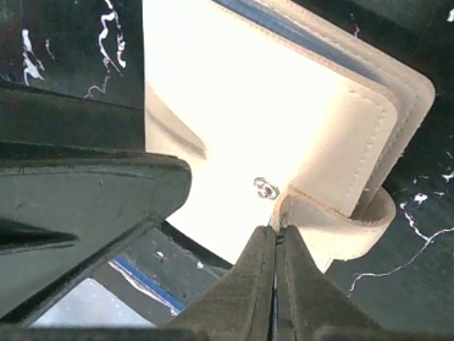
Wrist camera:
**Question:** Width across the cream card holder, please.
**Answer:** 81 millimetres

**Question:** What's the distance to the cream card holder from the camera position?
**Answer:** 131 millimetres

